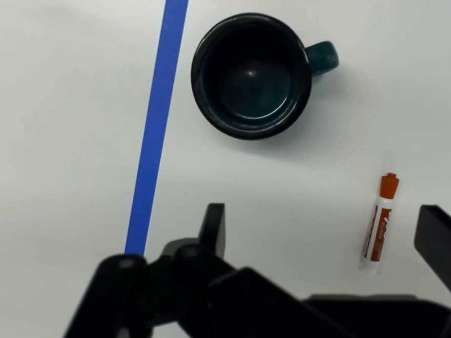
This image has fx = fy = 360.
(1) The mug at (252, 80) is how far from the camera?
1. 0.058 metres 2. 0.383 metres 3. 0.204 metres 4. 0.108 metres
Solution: 2. 0.383 metres
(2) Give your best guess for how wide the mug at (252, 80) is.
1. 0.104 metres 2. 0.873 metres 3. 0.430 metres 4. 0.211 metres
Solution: 1. 0.104 metres
